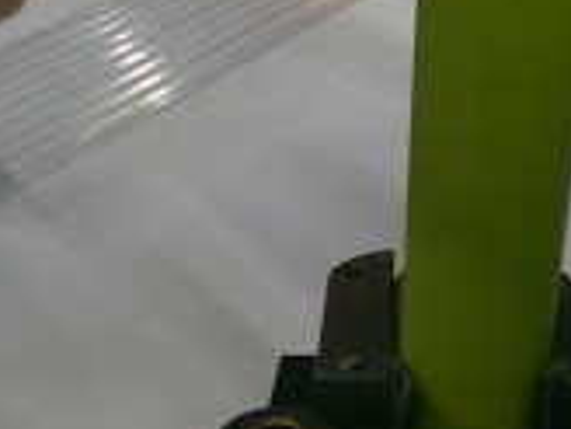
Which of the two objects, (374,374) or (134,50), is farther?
(134,50)

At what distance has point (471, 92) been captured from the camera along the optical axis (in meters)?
0.067

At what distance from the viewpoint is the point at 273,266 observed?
0.761 ft

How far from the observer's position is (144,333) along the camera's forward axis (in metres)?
0.221

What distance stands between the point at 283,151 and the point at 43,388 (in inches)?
4.43

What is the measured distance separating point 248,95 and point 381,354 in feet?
0.758

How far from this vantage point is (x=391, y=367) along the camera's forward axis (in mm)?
76

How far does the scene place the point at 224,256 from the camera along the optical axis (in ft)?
0.783

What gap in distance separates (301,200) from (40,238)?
8.7 centimetres

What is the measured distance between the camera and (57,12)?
14.64 inches

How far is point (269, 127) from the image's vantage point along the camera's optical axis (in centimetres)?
28.4

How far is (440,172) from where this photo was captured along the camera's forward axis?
7.0cm

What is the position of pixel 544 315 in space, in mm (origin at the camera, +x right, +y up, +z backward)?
(26, -10, -72)

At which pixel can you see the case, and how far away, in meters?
[503, 102], 0.067 meters

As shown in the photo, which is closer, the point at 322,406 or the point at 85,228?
the point at 322,406

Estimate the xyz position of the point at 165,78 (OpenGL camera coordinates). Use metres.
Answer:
(-0.047, 0.055, -0.317)

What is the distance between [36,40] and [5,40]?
1.5 cm

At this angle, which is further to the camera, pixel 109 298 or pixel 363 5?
pixel 363 5
